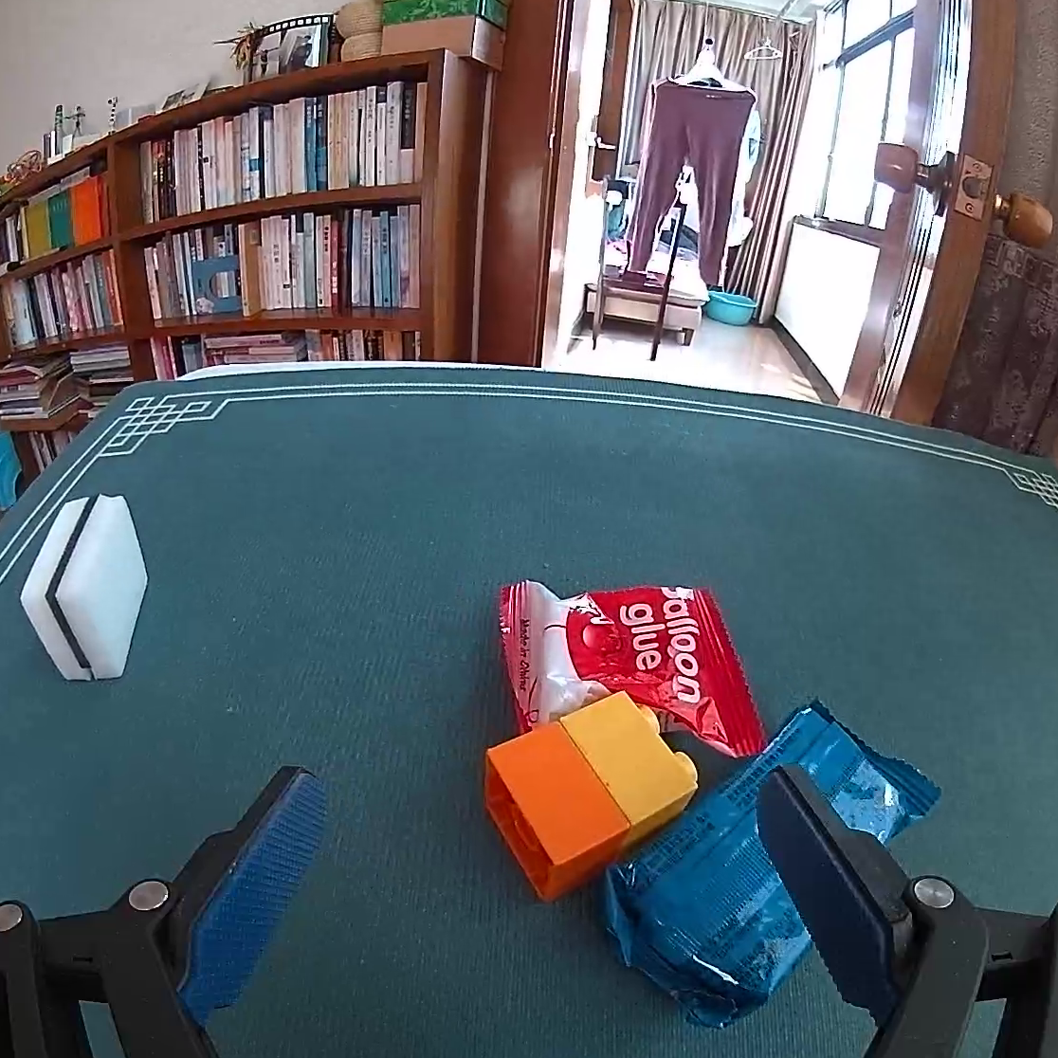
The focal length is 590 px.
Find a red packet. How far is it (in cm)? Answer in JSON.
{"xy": [627, 663], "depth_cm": 15.6}
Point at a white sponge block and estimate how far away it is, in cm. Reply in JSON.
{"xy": [86, 601], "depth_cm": 14.3}
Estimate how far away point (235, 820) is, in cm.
13.8
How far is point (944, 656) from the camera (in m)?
0.20
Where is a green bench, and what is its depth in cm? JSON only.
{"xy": [636, 511], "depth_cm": 25.0}
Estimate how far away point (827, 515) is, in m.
0.26
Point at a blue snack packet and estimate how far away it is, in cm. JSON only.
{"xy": [717, 900], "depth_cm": 11.5}
